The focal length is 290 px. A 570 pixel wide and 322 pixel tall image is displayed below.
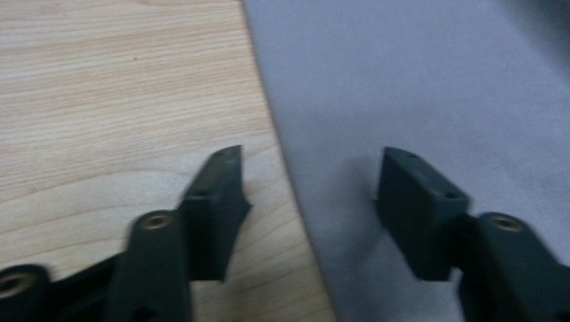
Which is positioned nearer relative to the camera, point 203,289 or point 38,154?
point 203,289

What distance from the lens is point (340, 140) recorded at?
0.108m

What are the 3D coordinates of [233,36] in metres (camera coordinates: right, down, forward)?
(-0.026, -0.062, 0.144)

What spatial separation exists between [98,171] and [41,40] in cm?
8.4

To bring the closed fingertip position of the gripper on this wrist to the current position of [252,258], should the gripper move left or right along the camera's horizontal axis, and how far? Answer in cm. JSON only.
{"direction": "left", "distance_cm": 2.1}

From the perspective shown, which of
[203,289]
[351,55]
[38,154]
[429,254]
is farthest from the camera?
[351,55]

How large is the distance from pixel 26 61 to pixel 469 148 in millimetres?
206

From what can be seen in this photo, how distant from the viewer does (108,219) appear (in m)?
0.106

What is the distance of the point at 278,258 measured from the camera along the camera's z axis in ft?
0.333

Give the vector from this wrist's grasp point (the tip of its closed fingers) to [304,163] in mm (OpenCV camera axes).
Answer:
(-2, -7, 4)

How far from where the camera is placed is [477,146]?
0.124m

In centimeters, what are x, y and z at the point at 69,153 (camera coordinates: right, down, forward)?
(-8.8, -0.3, 11.7)

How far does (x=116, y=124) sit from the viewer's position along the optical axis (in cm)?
12.3

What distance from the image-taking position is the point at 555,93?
0.135 metres

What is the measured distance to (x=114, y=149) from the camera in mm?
118

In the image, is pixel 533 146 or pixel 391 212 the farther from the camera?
pixel 533 146

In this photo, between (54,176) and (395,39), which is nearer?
(54,176)

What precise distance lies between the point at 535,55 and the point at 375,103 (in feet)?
0.300

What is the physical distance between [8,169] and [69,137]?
24 mm

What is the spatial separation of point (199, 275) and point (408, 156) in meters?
0.068

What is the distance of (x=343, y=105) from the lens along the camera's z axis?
0.395 ft

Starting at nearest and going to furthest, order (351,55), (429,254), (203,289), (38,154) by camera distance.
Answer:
(429,254) → (203,289) → (38,154) → (351,55)

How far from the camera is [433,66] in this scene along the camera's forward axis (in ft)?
0.461

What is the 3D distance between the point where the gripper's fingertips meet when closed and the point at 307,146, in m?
0.015

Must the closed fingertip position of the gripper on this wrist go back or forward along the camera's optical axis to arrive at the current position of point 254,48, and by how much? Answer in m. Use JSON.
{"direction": "forward", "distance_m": 0.029}

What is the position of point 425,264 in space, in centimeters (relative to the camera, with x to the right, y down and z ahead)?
(3.6, 2.6, 7.4)
